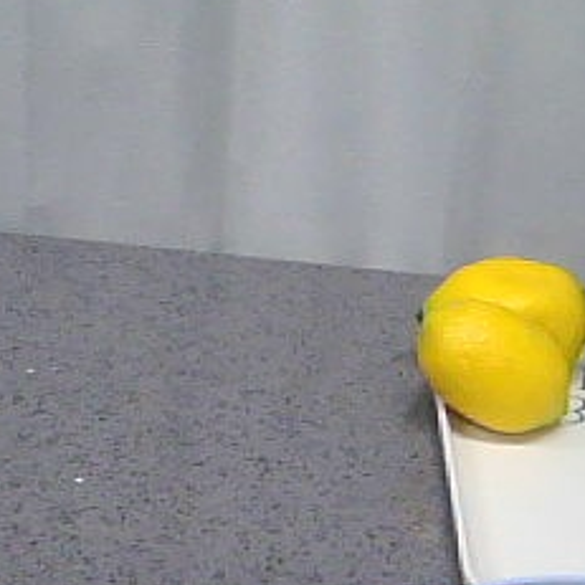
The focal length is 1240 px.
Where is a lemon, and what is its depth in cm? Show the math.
Location: (490, 360)
Edge pixels: (422, 330), (565, 401)
Apparent size = √((565 − 422)² + (401 − 330)²) = 160 px
True size ≈ 7.4 cm
Depth = focal length × true size / apparent size = 1240 × 7.4 / 160 = 57.4 cm
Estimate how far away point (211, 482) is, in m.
0.541
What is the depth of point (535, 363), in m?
0.574
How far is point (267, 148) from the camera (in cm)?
75.8
